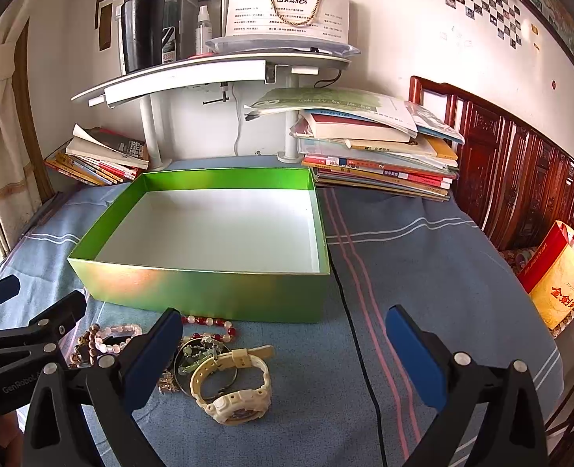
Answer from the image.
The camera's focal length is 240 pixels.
(1) Locate the empty green box with one point. If something is missing from the image, reply "not visible".
Solution: (209,291)
(2) How far into the scene is the small white shelf at (209,74), counting from the camera? If something is missing from the image, reply "not visible".
Solution: 25.3 centimetres.
